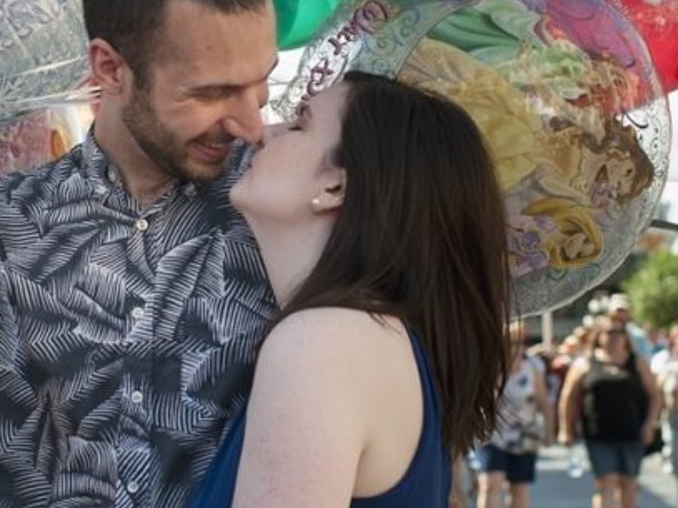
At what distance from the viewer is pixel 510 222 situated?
308 centimetres

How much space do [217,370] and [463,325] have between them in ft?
1.09

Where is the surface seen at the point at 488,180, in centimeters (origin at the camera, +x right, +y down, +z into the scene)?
(19, -10, 216)

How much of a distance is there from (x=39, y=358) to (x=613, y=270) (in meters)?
1.45

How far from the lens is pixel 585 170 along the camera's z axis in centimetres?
310

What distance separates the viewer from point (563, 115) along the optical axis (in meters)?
3.05

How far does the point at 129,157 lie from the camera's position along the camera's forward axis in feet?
7.81

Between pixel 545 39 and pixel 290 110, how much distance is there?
52 centimetres

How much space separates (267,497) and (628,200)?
1.50 metres

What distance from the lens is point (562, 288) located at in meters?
3.25

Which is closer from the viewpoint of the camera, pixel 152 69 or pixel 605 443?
pixel 152 69

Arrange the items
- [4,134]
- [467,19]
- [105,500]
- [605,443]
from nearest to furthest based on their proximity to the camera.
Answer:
[105,500], [467,19], [4,134], [605,443]

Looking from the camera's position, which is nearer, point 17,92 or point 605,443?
point 17,92

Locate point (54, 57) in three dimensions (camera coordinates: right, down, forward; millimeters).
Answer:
(-544, -375, 3131)

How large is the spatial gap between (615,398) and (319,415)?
11.0m

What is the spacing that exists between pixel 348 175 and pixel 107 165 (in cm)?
46

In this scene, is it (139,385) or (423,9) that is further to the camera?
(423,9)

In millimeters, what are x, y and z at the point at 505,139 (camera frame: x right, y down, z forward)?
(299, -208, 3011)

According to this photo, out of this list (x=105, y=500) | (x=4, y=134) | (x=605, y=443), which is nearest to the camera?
(x=105, y=500)

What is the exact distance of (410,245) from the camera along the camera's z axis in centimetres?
207

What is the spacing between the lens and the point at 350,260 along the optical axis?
205 centimetres

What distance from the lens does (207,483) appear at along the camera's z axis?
82.2 inches

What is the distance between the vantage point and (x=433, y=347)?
210cm
